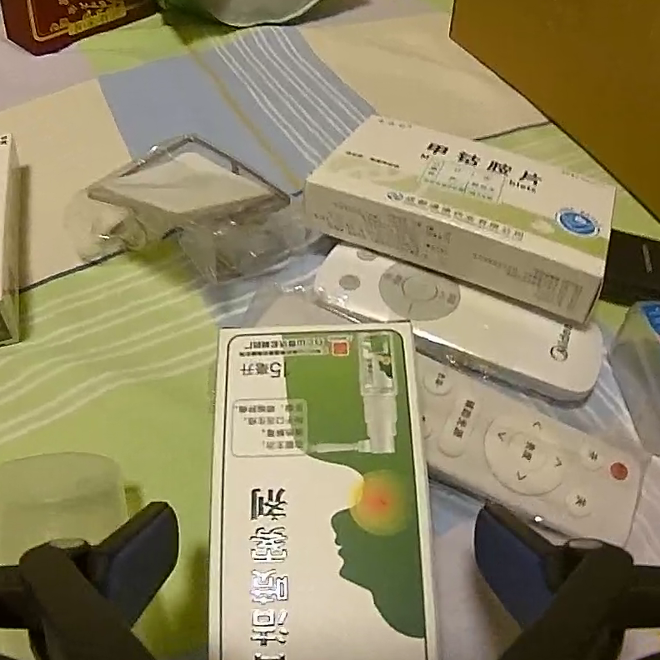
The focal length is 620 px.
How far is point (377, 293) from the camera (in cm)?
22.6
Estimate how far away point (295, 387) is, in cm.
16.0
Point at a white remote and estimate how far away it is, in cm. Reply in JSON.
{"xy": [469, 325], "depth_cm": 21.9}
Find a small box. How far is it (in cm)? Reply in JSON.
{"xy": [507, 223], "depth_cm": 21.2}
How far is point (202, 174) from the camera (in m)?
0.241
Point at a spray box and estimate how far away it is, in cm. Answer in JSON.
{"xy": [322, 588], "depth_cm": 13.6}
